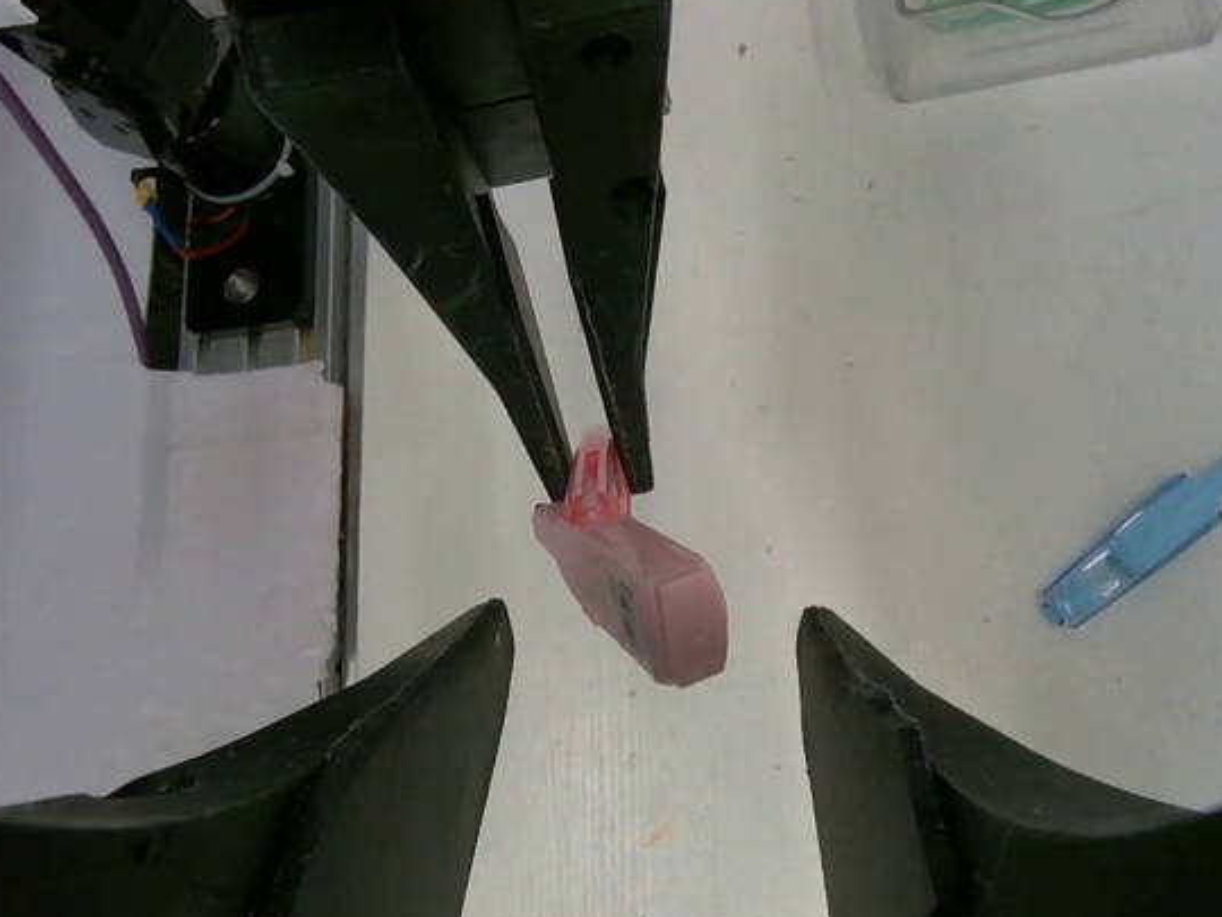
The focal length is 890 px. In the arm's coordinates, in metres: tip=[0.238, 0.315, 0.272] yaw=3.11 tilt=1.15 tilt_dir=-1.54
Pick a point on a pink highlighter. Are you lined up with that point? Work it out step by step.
Pink highlighter: pixel (637, 583)
Spot straight below the gripper: (653, 625)
Offset right in the picture ~ 0.000 m
Offset up in the picture ~ 0.005 m
Picture right, in the arm's axes = (cos(yaw), sin(yaw)) = (cos(3.11), sin(3.11)) = (-1.000, 0.032)
Picture up, in the arm's axes = (-sin(yaw), cos(yaw)) = (-0.032, -1.000)
Move = offset right * picture right + offset up * picture up = 0.000 * (-1.000, 0.032) + 0.005 * (-0.032, -1.000) = (0.000, -0.005) m
Goal = tip + move = (0.238, 0.315) + (0.000, -0.005) = (0.238, 0.310) m
Distance to move = sqrt(0.000**2 + (-0.005)**2) = 0.005 m
Lined up (within 0.02 m)? 0.005 < 0.02, so yes
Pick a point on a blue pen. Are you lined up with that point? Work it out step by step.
Blue pen: pixel (1180, 512)
Spot straight below the gripper: (653, 625)
Offset right in the picture ~ 0.185 m
Offset up in the picture ~ 0.080 m
Picture right, in the arm's axes = (cos(yaw), sin(yaw)) = (cos(3.11), sin(3.11)) = (-1.000, 0.032)
Picture up, in the arm's axes = (-sin(yaw), cos(yaw)) = (-0.032, -1.000)
Move = offset right * picture right + offset up * picture up = 0.185 * (-1.000, 0.032) + 0.080 * (-0.032, -1.000) = (-0.188, -0.074) m
Goal = tip + move = (0.238, 0.315) + (-0.188, -0.074) = (0.050, 0.241) m
Distance to move = sqrt((-0.188)**2 + (-0.074)**2) = 0.202 m
Lined up (within 0.02 m)? 0.202 >= 0.02, so no
